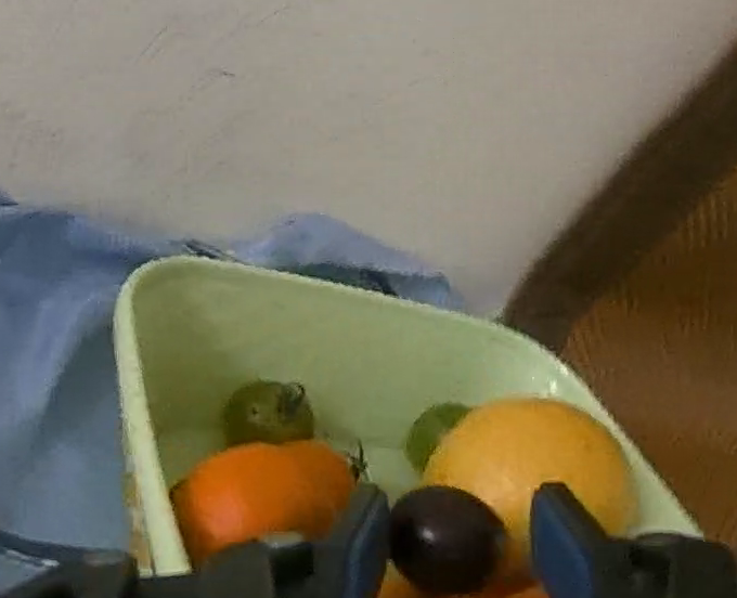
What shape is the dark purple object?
It is round, like a small ball.
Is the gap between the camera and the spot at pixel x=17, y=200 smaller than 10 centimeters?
no
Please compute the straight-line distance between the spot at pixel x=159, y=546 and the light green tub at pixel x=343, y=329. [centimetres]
11.5 centimeters
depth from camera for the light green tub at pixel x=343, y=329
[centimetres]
24.4 centimeters
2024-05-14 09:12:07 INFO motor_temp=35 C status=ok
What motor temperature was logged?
35 °C
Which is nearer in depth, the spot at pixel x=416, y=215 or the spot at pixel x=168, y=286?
the spot at pixel x=168, y=286
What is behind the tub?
There is a plain, pale surface with some blue fabric in front of it.
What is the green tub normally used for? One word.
Storage
